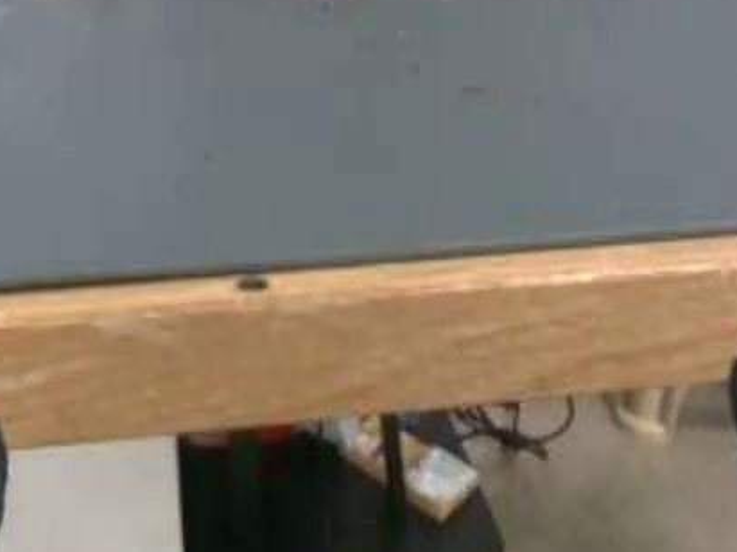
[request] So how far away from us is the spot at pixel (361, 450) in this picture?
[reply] 1281 millimeters
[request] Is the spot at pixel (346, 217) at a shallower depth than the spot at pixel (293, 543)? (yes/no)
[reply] yes
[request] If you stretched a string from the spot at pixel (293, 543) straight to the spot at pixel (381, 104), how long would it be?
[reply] 992 millimeters
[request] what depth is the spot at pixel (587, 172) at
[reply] 214 millimeters
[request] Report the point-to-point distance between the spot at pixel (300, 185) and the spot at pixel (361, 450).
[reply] 1098 millimeters
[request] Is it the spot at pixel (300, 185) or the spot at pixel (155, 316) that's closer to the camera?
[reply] the spot at pixel (155, 316)
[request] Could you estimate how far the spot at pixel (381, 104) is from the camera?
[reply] 247 millimeters
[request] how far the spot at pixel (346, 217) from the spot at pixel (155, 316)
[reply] 47 millimeters
